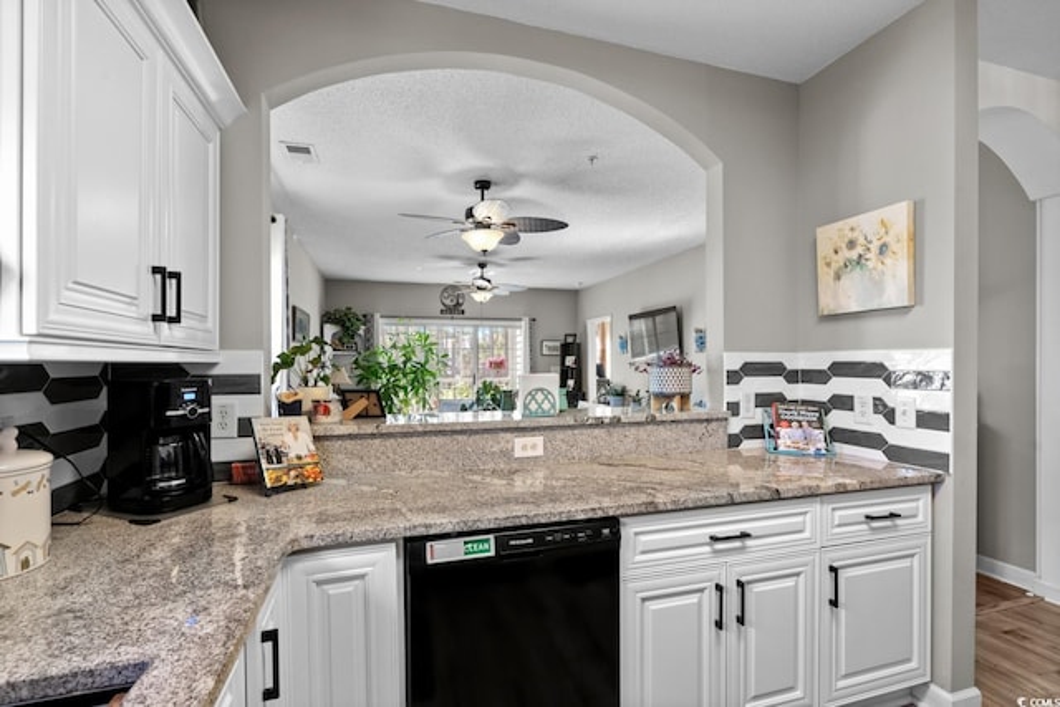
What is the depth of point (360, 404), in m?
2.21
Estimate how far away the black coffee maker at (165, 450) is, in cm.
151.0
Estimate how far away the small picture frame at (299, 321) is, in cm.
569.9
